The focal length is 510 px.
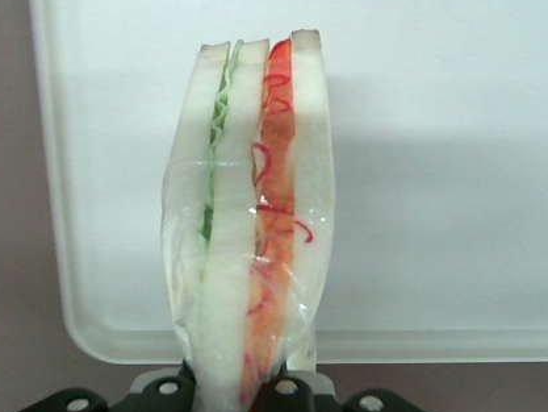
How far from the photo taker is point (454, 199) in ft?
1.043

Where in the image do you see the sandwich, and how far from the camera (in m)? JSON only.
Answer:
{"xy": [249, 244], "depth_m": 0.139}

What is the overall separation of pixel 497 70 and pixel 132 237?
243 millimetres

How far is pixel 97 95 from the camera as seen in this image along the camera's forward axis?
294 millimetres

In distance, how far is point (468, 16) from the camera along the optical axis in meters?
0.283

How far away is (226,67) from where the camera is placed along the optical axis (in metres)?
0.182

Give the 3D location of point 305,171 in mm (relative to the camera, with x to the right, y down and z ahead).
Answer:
(9, -10, 152)

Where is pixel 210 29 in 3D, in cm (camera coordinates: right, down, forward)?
(-3.5, -9.9, 28.3)

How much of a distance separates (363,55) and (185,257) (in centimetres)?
19.6

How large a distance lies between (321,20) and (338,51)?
20mm

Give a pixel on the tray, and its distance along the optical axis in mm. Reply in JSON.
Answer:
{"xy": [488, 125], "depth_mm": 303}

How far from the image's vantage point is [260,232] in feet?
0.463

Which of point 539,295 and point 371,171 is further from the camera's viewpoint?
point 539,295

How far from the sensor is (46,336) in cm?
34.4

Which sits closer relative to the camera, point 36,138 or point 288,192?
point 288,192

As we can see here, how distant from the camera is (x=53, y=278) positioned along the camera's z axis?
0.331m

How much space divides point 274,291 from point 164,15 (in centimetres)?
20.4

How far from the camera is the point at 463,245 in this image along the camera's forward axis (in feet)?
1.077

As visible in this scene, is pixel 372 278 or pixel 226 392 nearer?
pixel 226 392
